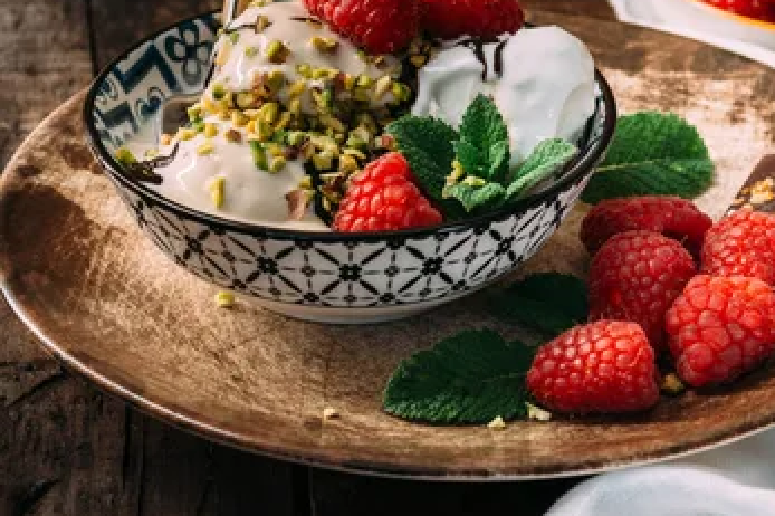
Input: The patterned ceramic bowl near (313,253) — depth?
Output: approximately 60.7 cm
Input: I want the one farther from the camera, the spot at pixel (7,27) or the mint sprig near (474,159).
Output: the spot at pixel (7,27)
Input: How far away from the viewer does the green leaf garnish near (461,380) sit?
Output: approximately 61.6 cm
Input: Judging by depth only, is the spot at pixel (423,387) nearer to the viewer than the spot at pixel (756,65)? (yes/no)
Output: yes
